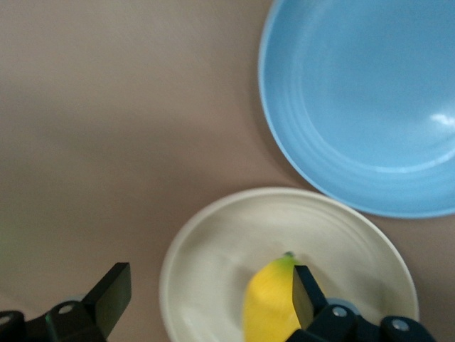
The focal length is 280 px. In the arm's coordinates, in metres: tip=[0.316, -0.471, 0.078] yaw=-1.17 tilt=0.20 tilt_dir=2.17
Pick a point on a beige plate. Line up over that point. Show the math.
Beige plate: at (206, 243)
Where the gripper would land: (232, 239)
Error right in the picture ≈ -0.023 m
Error up in the picture ≈ -0.005 m
Picture right, in the arm's axes = (cos(yaw), sin(yaw)) = (cos(-1.17), sin(-1.17)) = (0.390, -0.921)
Picture up, in the arm's axes = (-sin(yaw), cos(yaw)) = (0.921, 0.390)
Move = error right · picture right + error up · picture up = -0.023 · (0.390, -0.921) + (-0.005) · (0.921, 0.390) = (-0.014, 0.019) m
New position = tip + move = (0.316, -0.471) + (-0.014, 0.019) = (0.302, -0.452) m
Distance to move = √((-0.014)² + 0.019²) = 0.024 m
Lined up before the move (within 0.02 m)? 0.024 ≥ 0.02, so no
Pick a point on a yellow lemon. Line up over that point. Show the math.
Yellow lemon: at (269, 303)
Where the gripper would land: (232, 239)
Error right in the picture ≈ 0.032 m
Error up in the picture ≈ -0.029 m
Picture right, in the arm's axes = (cos(yaw), sin(yaw)) = (cos(-1.17), sin(-1.17)) = (0.390, -0.921)
Picture up, in the arm's axes = (-sin(yaw), cos(yaw)) = (0.921, 0.390)
Move = error right · picture right + error up · picture up = 0.032 · (0.390, -0.921) + (-0.029) · (0.921, 0.390) = (-0.014, -0.041) m
New position = tip + move = (0.316, -0.471) + (-0.014, -0.041) = (0.302, -0.512) m
Distance to move = √((-0.014)² + (-0.041)²) = 0.043 m
Lined up before the move (within 0.02 m)? 0.043 ≥ 0.02, so no
